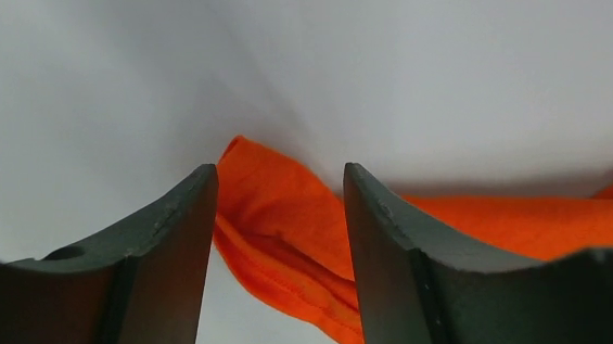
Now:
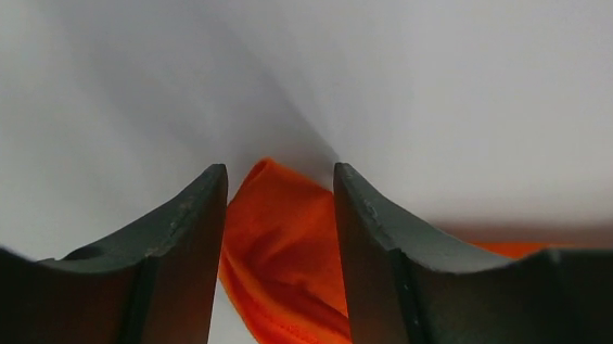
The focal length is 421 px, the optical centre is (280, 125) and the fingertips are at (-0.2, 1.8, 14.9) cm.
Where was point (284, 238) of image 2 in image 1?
[264, 194]
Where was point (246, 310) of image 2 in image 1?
[230, 256]
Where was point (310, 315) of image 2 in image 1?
[287, 262]
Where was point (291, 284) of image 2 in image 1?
[270, 236]
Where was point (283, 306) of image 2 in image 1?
[264, 255]
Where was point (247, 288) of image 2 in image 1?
[232, 239]
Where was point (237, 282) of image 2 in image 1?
[221, 234]
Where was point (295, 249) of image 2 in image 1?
[273, 203]
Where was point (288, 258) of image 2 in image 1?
[267, 215]
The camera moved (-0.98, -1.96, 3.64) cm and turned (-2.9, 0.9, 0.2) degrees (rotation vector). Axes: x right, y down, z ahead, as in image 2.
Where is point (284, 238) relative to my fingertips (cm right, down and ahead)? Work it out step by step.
In image 1: (264, 194)
Lens distortion: small
Corrected for the turn = (264, 194) rotated by (2.9, -0.9, -0.2) degrees = (258, 172)
Parallax in y = 172 − 238 = -66 px
Pixels from centre = 172 − 125 = 47 px
Depth = (focal length × move down − pixels from centre × move ahead) ÷ parallax = (421 × (-1.96) − 47 × 3.64) ÷ (-66) = (-825.16 − 171.08) ÷ (-66) = -996.24 ÷ (-66) = 15.1 cm
Right of the camera = (x − centre x) × depth ÷ focal length = (284 − 280) × 15.1 ÷ 421 = 0.1 cm
Down from the camera = (y − centre y) × depth ÷ focal length = (238 − 125) × 15.1 ÷ 421 = 4.1 cm
Offset = (right, down, depth) − fingertips = (0.1, 4.1, 15.1) − (-0.2, 1.8, 14.9) = (0.3, 2.3, 0.2) cm
Between the fingers? maybe
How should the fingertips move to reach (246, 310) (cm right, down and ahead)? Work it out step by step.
In image 1: (230, 256)
Lens distortion: small
Corrected for the turn = (230, 256) rotated by (2.9, -0.9, -0.2) degrees = (224, 233)
Parallax in y = 233 − 310 = -77 px
Pixels from centre = 233 − 125 = 108 px
Depth = (focal length × move down − pixels from centre × move ahead) ÷ parallax = (421 × (-1.96) − 108 × 3.64) ÷ (-77) = (-825.16 − 393.12) ÷ (-77) = -1218.28 ÷ (-77) = 15.8 cm
Right of the camera = (x − centre x) × depth ÷ focal length = (246 − 280) × 15.8 ÷ 421 = -1.3 cm
Down from the camera = (y − centre y) × depth ÷ focal length = (310 − 125) × 15.8 ÷ 421 = 6.9 cm
Offset = (right, down, depth) − fingertips = (-1.3, 6.9, 15.8) − (-0.2, 1.8, 14.9) = (-1.1, 5.1, 0.9) cm
Between the fingers? no
